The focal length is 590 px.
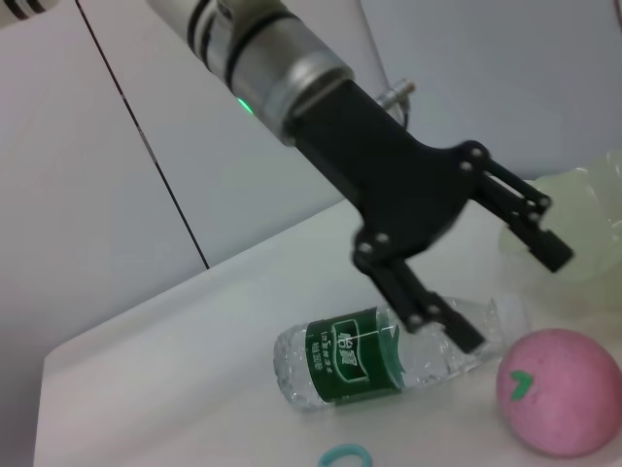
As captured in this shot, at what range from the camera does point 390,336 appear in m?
0.40

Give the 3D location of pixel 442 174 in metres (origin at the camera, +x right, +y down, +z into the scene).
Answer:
(0.063, -0.030, 0.297)

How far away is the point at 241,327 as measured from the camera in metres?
0.62

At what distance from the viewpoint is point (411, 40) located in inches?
30.90

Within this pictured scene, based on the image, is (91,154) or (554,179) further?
(91,154)

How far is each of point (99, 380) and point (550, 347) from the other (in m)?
0.49

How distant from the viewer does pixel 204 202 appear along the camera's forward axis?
0.84 meters

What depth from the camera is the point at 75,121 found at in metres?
0.76

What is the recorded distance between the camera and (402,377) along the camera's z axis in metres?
0.40

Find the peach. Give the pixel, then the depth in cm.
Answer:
(558,403), 30.2 cm

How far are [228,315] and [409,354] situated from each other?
0.32m

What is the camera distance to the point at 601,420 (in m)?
0.30

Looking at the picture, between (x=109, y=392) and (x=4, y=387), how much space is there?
11.14 inches

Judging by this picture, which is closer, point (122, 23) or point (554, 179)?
point (554, 179)

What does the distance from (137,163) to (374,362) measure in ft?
1.72

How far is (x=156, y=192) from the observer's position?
2.673 feet

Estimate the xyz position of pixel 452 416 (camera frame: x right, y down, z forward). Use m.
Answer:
(0.086, 0.116, 0.378)

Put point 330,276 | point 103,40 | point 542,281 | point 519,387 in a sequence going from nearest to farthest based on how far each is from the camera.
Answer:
1. point 519,387
2. point 542,281
3. point 330,276
4. point 103,40
